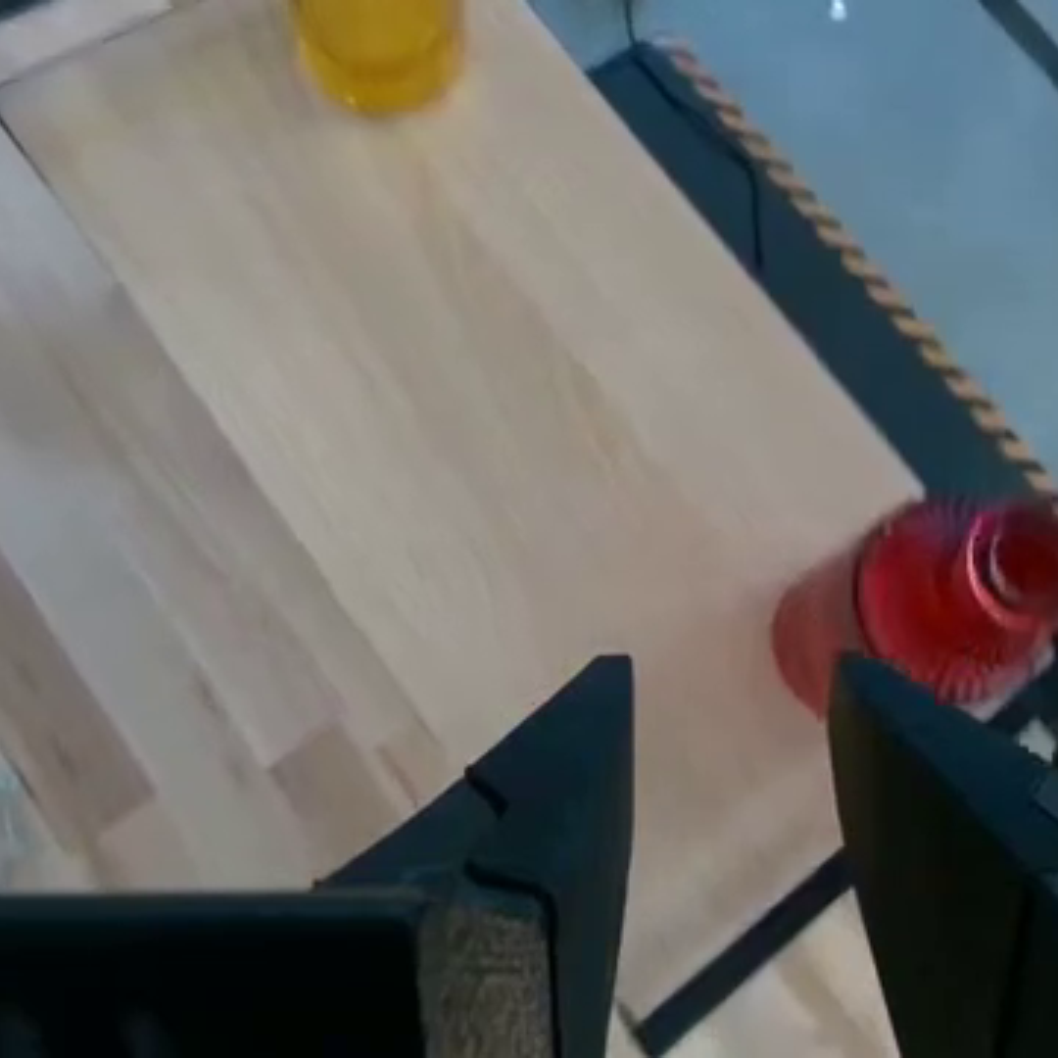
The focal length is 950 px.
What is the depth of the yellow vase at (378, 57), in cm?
34.9
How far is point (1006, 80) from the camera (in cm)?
169.7
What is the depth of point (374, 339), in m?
0.34
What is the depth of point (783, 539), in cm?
34.6
